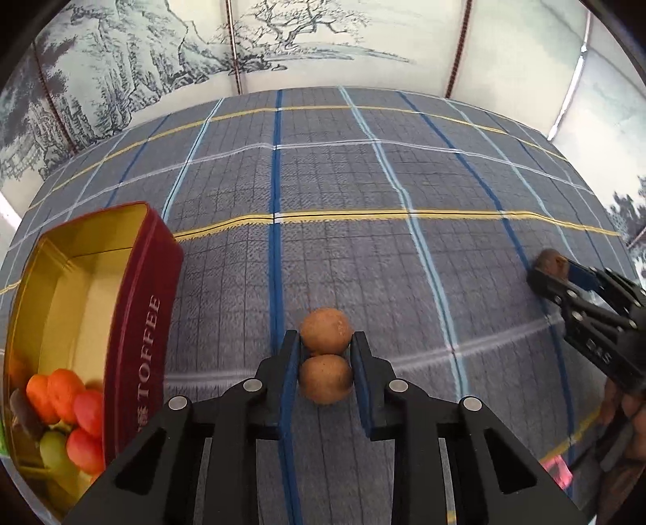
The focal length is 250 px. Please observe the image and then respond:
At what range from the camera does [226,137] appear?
248 mm

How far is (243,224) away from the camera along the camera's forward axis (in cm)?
17.4

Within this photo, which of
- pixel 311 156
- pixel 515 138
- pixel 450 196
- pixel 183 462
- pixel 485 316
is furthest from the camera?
pixel 515 138

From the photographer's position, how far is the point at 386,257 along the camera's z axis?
0.540ft

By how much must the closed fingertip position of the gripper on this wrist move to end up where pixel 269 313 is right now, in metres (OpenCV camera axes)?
(-0.032, -0.012, 0.011)

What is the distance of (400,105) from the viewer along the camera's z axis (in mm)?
309

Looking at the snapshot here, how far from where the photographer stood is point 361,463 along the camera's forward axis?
0.101 metres

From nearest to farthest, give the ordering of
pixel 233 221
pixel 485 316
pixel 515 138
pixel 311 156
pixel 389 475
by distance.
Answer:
pixel 389 475 → pixel 485 316 → pixel 233 221 → pixel 311 156 → pixel 515 138

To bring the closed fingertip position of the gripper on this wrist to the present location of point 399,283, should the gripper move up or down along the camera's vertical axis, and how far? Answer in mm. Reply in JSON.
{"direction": "up", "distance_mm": 28}

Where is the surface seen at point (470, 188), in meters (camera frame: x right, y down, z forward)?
(0.148, -0.086, 0.208)

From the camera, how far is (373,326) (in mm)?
140

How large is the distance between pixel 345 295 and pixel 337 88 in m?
0.383

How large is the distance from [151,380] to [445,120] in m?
0.451

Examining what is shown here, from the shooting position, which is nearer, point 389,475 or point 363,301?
point 389,475

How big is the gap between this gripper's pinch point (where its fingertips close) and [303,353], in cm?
1.9

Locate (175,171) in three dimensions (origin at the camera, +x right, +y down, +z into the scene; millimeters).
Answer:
(-160, -111, 217)

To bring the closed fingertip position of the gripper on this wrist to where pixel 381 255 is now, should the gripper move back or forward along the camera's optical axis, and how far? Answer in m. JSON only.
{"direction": "forward", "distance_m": 0.034}

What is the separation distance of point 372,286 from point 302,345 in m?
0.062

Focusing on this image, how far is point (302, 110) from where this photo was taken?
282 millimetres

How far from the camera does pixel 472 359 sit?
0.420ft

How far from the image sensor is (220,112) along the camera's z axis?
0.291m

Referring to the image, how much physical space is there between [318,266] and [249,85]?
0.506 metres

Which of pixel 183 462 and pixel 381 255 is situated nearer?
pixel 183 462

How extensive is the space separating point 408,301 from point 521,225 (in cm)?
16.4

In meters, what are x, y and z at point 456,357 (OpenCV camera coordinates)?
(0.081, 0.051, 0.129)

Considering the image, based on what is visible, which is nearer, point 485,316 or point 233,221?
point 485,316

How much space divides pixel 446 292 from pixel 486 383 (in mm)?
67
